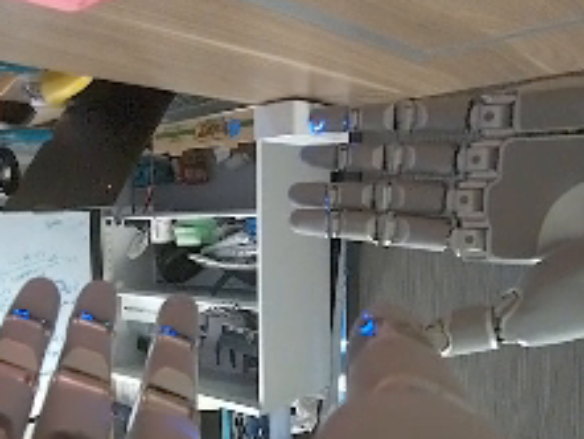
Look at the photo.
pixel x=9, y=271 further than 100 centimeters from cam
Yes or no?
Yes

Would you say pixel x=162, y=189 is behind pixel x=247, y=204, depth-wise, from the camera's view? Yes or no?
Yes

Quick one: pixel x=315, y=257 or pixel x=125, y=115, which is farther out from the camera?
Pixel x=315, y=257 is the farther one.

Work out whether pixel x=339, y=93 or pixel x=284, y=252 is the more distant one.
My answer is pixel x=284, y=252.

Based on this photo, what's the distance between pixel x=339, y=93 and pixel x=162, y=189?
Estimated: 146 centimeters.

